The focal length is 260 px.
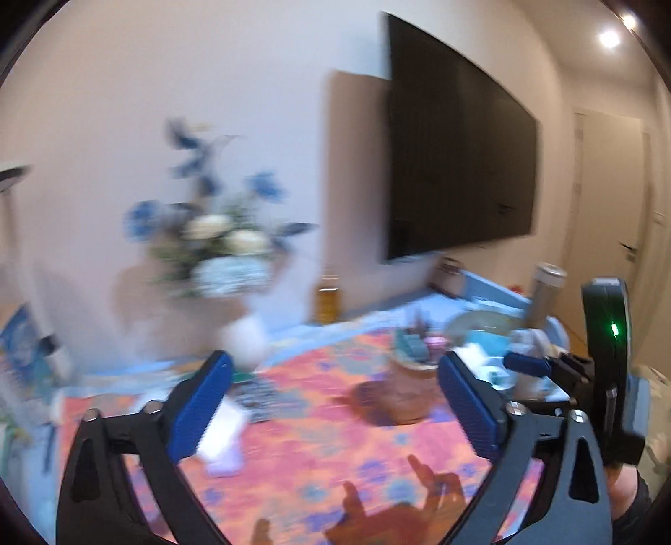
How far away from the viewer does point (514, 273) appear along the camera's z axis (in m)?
1.18

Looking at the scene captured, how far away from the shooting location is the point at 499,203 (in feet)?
2.25

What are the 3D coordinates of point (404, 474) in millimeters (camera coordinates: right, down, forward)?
(94, 256, 258)

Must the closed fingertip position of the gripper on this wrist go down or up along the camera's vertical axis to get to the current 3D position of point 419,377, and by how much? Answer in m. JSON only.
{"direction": "down", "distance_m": 0.089}

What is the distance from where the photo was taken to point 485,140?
0.56m

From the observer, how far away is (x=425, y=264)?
2.441 feet

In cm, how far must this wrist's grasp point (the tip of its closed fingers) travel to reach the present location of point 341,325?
46.1

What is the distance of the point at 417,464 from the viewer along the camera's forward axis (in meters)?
0.27

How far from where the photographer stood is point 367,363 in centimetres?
46.2

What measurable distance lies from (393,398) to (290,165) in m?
0.43

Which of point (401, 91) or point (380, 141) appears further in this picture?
point (380, 141)

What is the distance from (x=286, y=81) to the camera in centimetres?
36.7

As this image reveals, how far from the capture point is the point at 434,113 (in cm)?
44.6

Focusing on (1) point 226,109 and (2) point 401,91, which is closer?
(1) point 226,109

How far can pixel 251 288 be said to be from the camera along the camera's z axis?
14.22 inches

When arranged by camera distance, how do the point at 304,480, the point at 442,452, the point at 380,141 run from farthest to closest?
the point at 380,141, the point at 442,452, the point at 304,480

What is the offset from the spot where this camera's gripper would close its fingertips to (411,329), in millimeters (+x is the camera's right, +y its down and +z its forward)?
(107, 32, 206)

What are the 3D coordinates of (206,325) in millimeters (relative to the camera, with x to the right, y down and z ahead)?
(-258, 92, 476)

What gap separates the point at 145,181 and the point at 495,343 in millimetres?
720

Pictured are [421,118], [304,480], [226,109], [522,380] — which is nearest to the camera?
[304,480]

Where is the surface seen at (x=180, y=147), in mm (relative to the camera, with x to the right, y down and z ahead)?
(-252, -219, 330)

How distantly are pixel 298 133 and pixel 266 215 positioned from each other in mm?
167

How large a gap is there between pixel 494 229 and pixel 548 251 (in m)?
1.40

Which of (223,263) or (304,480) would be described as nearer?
(304,480)

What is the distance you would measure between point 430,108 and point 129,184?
23.79 inches

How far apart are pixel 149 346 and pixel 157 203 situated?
288 millimetres

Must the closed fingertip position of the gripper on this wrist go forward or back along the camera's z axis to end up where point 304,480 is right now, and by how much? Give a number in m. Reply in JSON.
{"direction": "forward", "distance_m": 0.124}
